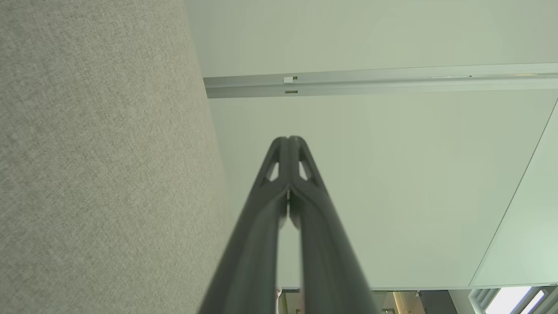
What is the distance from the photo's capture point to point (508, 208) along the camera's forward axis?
93.9 centimetres

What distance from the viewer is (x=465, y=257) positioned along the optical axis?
1.082 metres

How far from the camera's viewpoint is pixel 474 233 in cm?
100.7

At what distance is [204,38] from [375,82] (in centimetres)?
45.6

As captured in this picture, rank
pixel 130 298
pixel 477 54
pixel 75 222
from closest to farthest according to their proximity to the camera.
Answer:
pixel 75 222 < pixel 130 298 < pixel 477 54

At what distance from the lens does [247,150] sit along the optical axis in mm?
870

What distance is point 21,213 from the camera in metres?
0.135

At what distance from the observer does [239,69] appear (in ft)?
2.395

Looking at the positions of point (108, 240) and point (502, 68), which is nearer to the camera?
point (108, 240)

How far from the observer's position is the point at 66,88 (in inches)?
6.19

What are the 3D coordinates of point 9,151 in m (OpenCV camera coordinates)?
(-0.128, -0.002, 0.128)

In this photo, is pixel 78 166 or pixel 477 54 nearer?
pixel 78 166

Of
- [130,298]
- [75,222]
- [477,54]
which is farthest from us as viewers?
[477,54]

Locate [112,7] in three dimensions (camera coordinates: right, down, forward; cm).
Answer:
(-12.3, -11.1, 19.4)

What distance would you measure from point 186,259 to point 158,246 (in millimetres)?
69

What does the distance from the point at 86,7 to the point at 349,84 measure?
25.32 inches

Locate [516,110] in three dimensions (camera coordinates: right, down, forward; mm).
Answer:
(659, -127, 737)

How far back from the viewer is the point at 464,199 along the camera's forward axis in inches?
36.07

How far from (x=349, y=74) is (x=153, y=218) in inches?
23.78

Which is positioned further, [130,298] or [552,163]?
[552,163]

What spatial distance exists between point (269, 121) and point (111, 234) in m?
0.626

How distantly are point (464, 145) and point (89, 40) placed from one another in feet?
3.048

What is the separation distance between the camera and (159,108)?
264 millimetres
